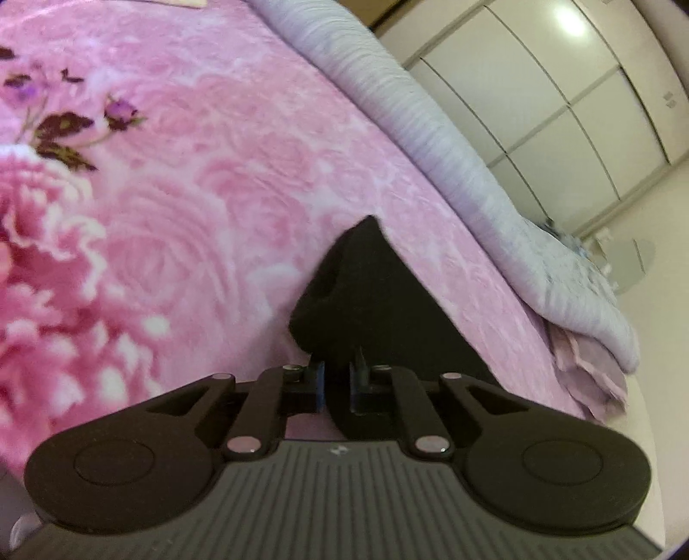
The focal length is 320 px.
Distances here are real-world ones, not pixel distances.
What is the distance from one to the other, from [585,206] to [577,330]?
5.609ft

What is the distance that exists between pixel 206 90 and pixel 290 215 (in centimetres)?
18.6

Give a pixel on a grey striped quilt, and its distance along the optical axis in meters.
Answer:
(452, 163), 0.722 meters

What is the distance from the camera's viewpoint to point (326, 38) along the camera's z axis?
0.633 metres

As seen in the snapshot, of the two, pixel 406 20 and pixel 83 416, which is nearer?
pixel 83 416

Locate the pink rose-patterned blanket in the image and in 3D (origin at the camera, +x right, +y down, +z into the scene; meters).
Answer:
(181, 206), at (-0.109, -0.048, 0.201)

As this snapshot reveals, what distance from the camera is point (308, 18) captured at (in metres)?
0.612

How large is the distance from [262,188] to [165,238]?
124 mm

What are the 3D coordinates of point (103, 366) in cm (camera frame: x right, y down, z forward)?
(-11.1, 4.3, 11.8)

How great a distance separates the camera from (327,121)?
1.658 feet

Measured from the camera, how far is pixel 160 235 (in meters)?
0.179

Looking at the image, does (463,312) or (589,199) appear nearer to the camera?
(463,312)

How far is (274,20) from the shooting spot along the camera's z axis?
2.040 feet

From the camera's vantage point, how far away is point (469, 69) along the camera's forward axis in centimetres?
167.1

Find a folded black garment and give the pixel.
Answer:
(370, 297)

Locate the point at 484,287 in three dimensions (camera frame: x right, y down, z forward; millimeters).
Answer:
(333, 27, 673)

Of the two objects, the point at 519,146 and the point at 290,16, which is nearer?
the point at 290,16

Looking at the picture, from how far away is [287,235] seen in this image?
27.3 cm

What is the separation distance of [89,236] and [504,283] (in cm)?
92.1

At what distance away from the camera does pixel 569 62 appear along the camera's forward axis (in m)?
1.369
